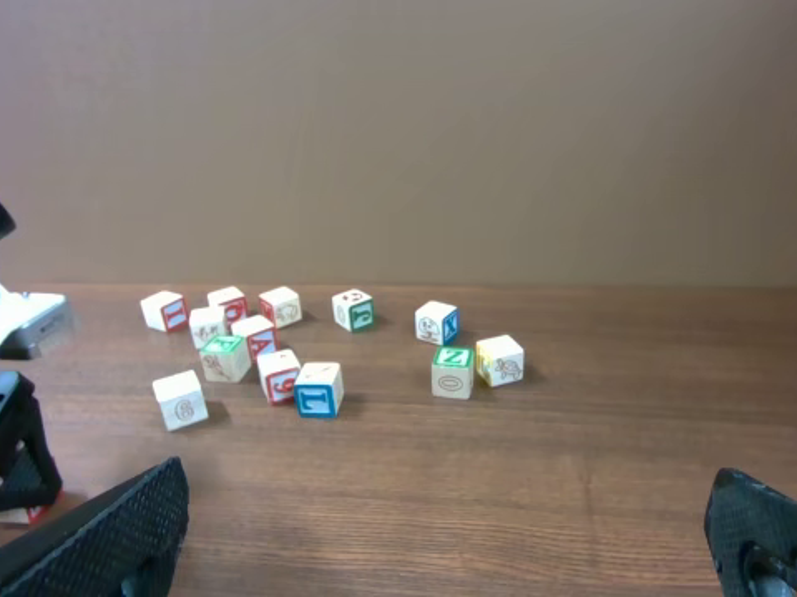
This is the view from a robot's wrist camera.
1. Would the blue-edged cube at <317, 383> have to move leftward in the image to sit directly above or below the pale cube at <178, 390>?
yes
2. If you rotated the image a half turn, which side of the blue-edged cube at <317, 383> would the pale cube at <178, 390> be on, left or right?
right
